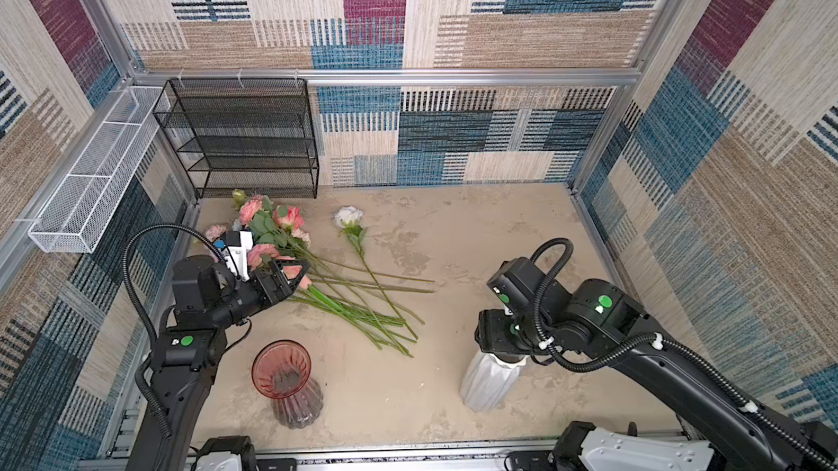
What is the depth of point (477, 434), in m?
0.80
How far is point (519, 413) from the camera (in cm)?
82.3
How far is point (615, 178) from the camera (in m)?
1.10
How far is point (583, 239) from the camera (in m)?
1.12
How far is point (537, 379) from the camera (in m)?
0.86
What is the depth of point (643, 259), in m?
0.99
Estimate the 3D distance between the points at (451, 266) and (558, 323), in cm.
57.1
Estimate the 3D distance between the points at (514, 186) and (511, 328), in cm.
76.8
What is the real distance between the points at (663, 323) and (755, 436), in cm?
61.2
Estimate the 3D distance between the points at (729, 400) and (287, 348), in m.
0.59
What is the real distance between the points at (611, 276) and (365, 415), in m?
0.77
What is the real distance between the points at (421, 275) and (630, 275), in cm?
54.4
